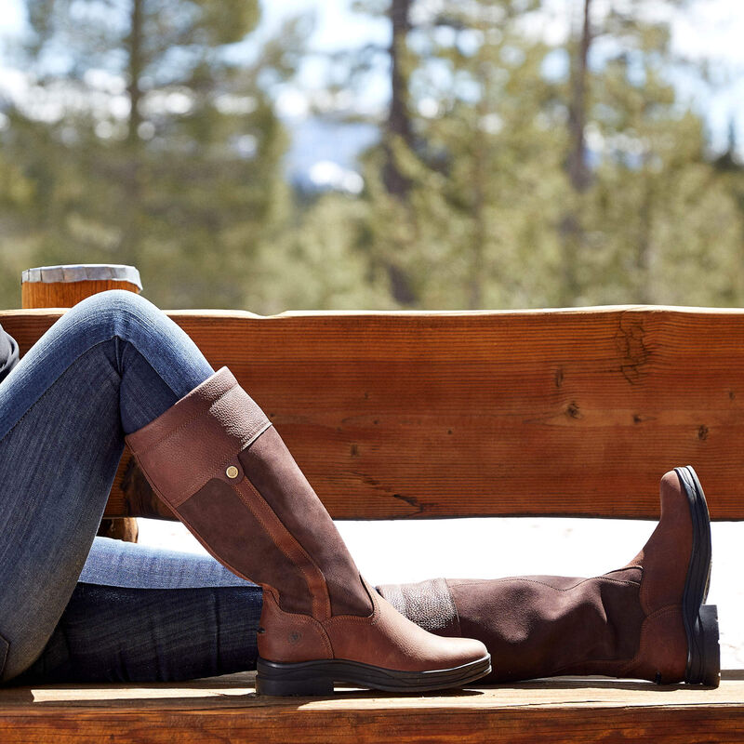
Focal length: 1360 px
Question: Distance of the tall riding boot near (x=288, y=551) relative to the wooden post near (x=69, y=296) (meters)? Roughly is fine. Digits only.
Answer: 0.75

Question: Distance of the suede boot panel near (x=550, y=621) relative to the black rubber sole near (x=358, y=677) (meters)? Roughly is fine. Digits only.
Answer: 0.26

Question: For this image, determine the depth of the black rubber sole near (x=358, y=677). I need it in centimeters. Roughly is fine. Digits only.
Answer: 152

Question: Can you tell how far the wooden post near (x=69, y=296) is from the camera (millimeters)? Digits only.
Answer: 2074

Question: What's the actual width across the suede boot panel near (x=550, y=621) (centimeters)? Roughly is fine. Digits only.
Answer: 12

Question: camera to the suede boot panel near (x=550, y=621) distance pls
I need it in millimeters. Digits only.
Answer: 1634

